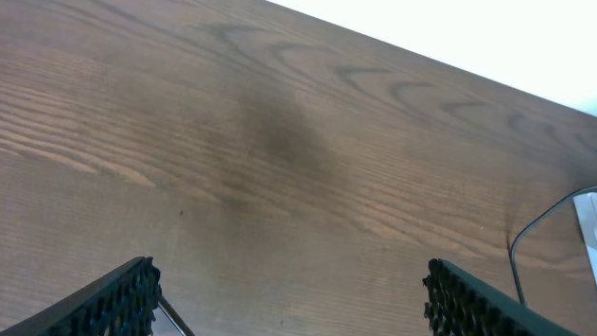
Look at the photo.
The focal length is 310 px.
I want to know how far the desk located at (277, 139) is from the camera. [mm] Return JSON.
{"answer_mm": 412}
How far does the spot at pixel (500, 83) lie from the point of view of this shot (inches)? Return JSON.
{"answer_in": 23.3}
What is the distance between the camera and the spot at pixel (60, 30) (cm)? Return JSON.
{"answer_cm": 38.8}
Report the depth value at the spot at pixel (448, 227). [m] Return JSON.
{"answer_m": 0.434}
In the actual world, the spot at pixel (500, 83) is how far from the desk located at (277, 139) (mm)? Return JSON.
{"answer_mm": 475}
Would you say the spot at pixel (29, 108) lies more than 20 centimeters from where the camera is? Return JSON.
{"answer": true}
